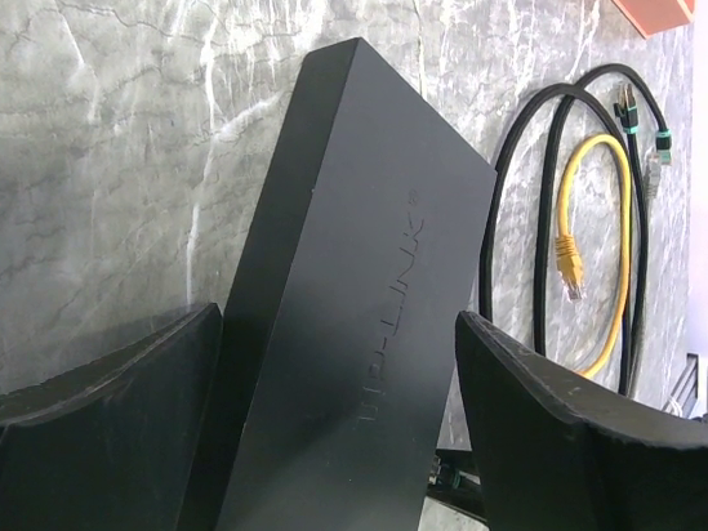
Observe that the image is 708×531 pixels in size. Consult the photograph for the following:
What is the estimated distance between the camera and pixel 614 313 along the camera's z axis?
433 millimetres

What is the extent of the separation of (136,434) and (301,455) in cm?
6.4

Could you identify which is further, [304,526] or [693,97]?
[693,97]

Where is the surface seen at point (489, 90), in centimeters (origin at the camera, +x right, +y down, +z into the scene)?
(7.1, -9.2, 26.4)

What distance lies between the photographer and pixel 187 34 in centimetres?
14.2

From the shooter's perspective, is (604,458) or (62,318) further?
(62,318)

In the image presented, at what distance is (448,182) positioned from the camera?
0.19 meters

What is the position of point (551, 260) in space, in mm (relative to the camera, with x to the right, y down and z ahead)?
(133, -3, 339)

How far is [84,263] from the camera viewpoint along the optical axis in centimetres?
12.7

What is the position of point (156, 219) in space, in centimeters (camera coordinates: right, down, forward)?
(-5.5, -1.3, 13.9)

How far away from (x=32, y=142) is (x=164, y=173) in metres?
0.03

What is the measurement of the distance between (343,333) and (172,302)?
52mm

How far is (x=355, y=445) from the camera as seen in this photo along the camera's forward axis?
0.543ft

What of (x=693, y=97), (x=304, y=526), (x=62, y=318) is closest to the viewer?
(x=62, y=318)

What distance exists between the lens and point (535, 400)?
0.08 metres

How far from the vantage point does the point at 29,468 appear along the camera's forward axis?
6.5cm

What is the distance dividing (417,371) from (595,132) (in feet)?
0.96

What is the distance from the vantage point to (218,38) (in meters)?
0.15

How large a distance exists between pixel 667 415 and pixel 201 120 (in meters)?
0.13

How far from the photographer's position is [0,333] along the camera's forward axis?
0.12m

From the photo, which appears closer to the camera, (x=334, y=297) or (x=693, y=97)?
(x=334, y=297)

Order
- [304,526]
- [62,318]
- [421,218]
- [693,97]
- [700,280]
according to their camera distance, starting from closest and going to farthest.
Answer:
[62,318], [304,526], [421,218], [693,97], [700,280]

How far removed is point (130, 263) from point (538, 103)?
0.25 m
